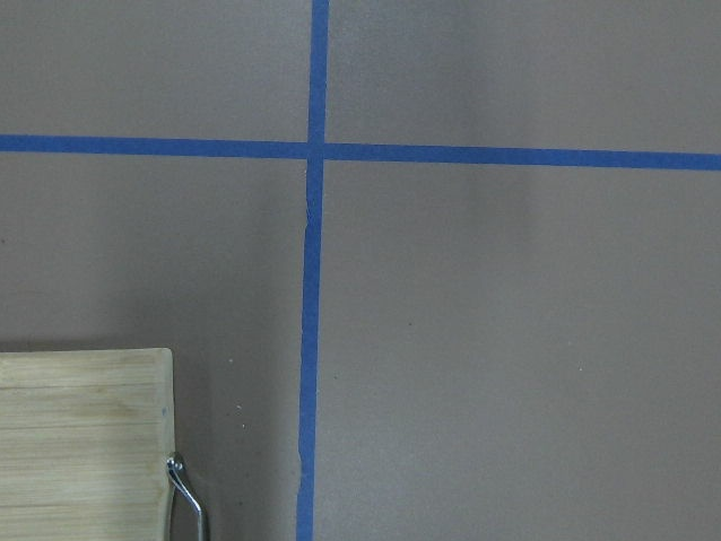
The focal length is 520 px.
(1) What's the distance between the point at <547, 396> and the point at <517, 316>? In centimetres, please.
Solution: 5.3
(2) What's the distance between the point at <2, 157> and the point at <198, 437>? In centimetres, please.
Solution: 20.8
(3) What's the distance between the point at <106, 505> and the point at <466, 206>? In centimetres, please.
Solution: 27.4
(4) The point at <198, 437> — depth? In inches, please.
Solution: 12.5
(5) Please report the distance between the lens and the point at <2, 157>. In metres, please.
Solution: 0.315
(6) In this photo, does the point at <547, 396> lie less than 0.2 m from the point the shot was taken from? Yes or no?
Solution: no
